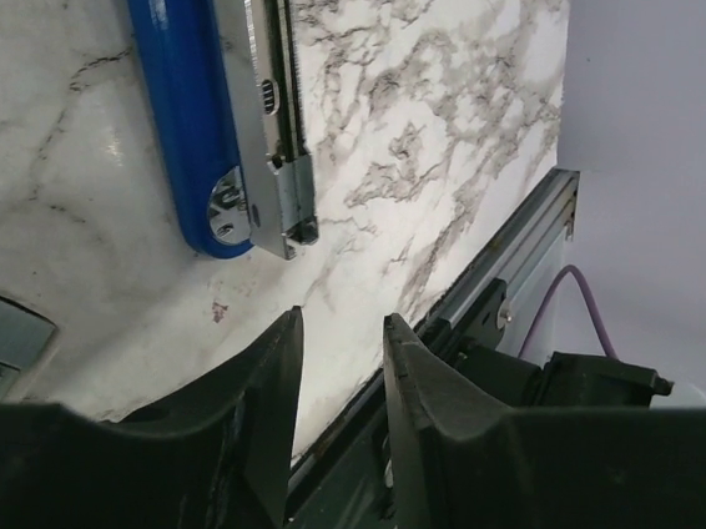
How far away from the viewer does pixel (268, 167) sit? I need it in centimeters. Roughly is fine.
14 cm
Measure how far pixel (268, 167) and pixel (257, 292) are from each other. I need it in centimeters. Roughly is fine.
7 cm
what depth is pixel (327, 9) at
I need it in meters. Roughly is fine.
0.19 m
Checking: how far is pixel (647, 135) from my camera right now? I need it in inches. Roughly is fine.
19 in
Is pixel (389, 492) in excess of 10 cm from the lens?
Yes
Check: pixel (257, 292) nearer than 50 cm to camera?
Yes
